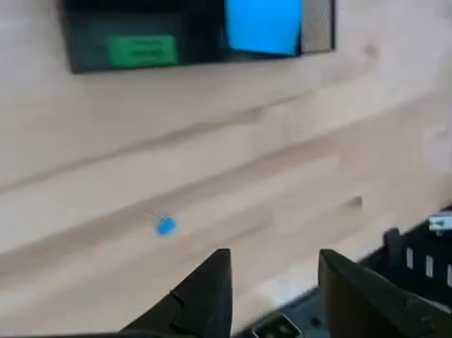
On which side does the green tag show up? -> left
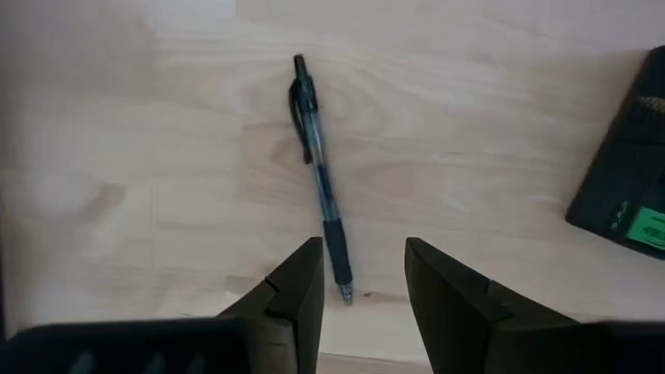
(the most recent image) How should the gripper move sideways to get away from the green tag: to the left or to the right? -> left
